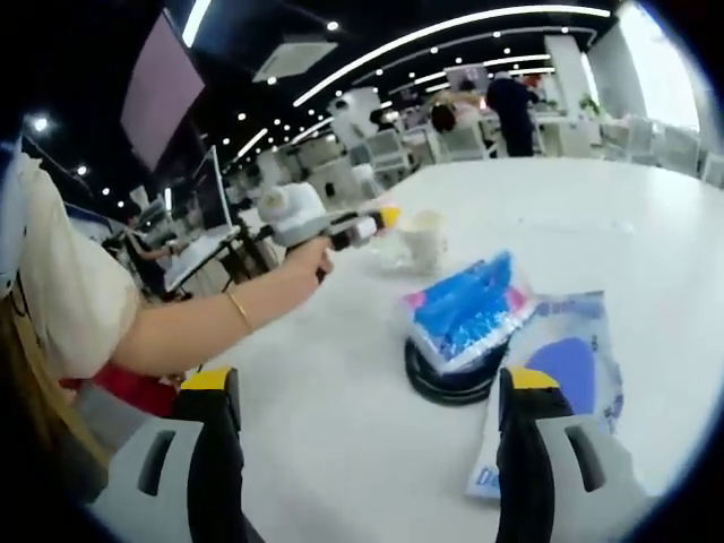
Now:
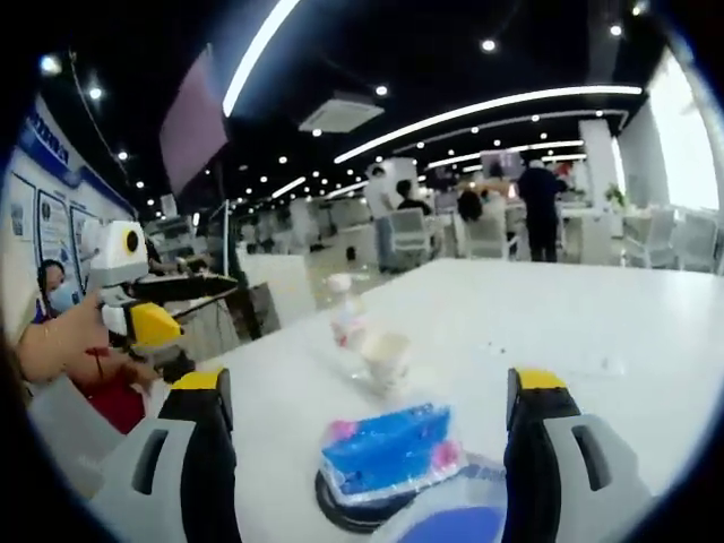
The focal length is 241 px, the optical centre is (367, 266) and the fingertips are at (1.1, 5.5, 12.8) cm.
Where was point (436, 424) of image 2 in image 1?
[501, 270]
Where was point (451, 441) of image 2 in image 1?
[516, 286]
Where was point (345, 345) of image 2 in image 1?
[382, 233]
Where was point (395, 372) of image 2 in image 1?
[438, 245]
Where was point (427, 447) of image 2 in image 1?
[496, 296]
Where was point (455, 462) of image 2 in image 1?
[526, 304]
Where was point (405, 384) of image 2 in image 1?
[447, 258]
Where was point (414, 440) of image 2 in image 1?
[484, 291]
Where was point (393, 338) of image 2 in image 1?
[427, 216]
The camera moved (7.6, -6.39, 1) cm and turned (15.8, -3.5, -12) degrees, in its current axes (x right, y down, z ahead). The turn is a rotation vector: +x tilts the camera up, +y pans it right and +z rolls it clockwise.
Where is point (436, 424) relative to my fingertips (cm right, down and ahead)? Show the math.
In image 1: (501, 270)
Lens distortion: large, but it mostly cancels out here
Without the rotation = (501, 270) rotated by (-15.8, 3.5, 12) degrees = (519, 373)
Disparity in x = 519 - 436 = 83 px
Pixels from centre = 519 - 367 = 152 px
Depth = (focal length * move right - pixels from centre * move ahead) / disparity = (241 * 7.6 - 152 * 1) / 83 = (1831.6 - 152) / 83 = 1679.6 / 83 = 20.2 cm
Right of the camera ≈ 7.2 cm
Down from the camera ≈ 16.4 cm
From the fingertips = (right, down, depth) - fingertips = (7.2, 16.4, 20.2) - (1.1, 5.5, 12.8) = (6.1, 10.9, 7.4) cm
Between the fingers? no
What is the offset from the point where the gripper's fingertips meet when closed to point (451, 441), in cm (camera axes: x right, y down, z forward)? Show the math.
In image 1: (516, 286)
Lens distortion: large, but it mostly cancels out here
Without the rotation = (516, 286) rotated by (-15.8, 3.5, 12) degrees = (535, 396)
Disparity in x = 535 - 451 = 84 px
Pixels from centre = 535 - 367 = 168 px
Depth = (focal length * move right - pixels from centre * move ahead) / disparity = (241 * 7.6 - 168 * 1) / 84 = (1831.6 - 168) / 84 = 1663.6 / 84 = 19.8 cm
Right of the camera ≈ 9.2 cm
Down from the camera ≈ 19.0 cm
From the fingertips = (right, down, depth) - fingertips = (9.2, 19.0, 19.8) - (1.1, 5.5, 12.8) = (8.1, 13.5, 7.0) cm
Between the fingers? no
